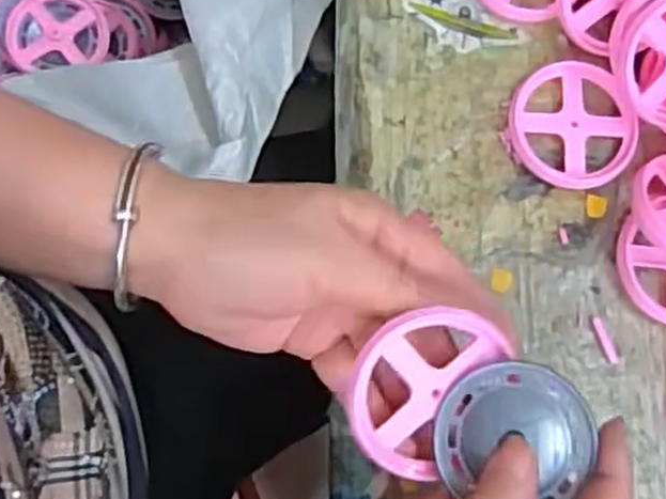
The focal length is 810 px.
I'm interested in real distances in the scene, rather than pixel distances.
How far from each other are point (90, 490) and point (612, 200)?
0.27 metres

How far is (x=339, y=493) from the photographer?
0.36 m

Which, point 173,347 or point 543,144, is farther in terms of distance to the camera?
point 173,347

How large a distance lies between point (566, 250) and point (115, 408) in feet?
0.72

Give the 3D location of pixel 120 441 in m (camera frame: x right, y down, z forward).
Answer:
(-0.088, 0.080, 0.350)

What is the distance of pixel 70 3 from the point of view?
0.56 metres

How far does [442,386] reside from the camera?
299 mm

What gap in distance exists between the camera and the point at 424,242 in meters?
0.31

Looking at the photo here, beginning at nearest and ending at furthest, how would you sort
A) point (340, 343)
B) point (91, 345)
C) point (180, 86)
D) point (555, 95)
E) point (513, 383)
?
point (513, 383) → point (340, 343) → point (91, 345) → point (555, 95) → point (180, 86)

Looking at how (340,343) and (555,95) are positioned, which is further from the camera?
(555,95)

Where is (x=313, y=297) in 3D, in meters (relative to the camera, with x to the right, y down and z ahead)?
(-0.006, 0.017, 0.295)

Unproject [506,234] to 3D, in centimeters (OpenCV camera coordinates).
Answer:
(8.5, -0.8, 38.7)

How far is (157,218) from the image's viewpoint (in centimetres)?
29.5

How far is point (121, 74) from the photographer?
1.458 feet

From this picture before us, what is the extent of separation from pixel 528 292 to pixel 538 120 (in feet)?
0.28

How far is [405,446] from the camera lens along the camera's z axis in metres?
0.30

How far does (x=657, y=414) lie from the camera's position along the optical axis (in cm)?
37.3

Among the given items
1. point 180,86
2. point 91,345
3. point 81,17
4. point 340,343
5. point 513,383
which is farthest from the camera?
point 81,17

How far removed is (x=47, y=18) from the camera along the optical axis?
1.840 feet

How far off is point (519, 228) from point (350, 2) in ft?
0.47

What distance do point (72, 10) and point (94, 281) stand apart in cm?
30.7

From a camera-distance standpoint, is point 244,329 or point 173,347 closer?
point 244,329
